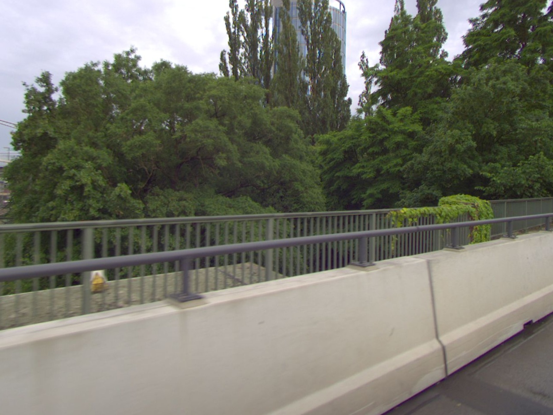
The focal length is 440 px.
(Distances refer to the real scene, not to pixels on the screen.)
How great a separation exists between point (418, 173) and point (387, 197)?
28.3 ft

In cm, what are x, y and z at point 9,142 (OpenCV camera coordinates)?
(-1103, -255, 1719)

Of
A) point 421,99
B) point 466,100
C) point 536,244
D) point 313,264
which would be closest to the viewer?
point 536,244

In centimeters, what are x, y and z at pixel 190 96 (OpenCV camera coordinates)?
(-396, -485, 1963)

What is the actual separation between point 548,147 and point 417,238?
15034 millimetres

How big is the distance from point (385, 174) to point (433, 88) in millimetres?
7697

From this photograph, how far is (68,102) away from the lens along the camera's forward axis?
1822 centimetres

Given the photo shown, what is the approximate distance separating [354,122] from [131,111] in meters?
17.9

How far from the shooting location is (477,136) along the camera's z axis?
76.5 ft

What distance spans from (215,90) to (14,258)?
9.75 meters

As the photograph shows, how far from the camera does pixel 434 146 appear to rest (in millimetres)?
21291

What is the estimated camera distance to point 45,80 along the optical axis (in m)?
16.1

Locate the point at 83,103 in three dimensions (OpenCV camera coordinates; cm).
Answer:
(-759, -388, 1649)

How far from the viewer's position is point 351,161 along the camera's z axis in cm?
2882

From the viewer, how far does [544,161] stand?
18.2 meters

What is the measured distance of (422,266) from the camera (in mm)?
30226

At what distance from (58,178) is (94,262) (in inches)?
122

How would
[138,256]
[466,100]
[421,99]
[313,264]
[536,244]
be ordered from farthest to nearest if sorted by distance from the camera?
[313,264] > [421,99] > [466,100] > [138,256] > [536,244]

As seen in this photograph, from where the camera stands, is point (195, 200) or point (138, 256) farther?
point (195, 200)

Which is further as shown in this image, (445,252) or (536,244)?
(445,252)

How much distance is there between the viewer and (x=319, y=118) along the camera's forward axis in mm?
53662

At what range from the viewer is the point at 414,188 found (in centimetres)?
2463

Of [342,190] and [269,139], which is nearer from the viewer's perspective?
[269,139]
